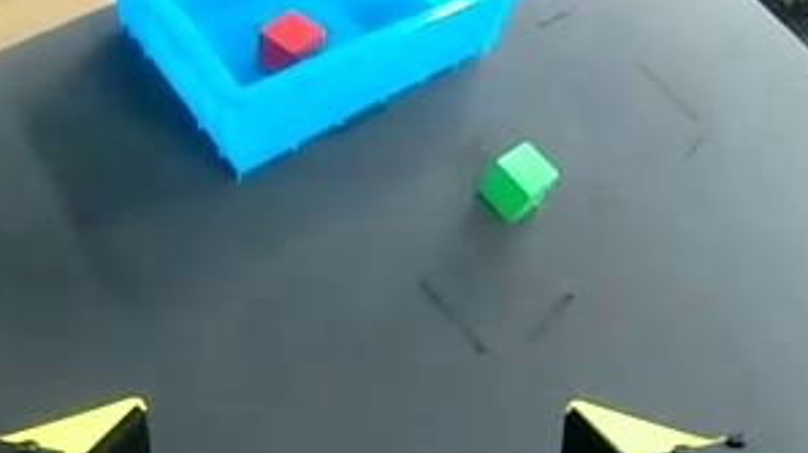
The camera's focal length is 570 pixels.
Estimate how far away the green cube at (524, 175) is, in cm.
33.4
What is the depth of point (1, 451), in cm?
7.1
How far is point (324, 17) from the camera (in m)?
0.389
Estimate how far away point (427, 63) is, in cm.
35.5
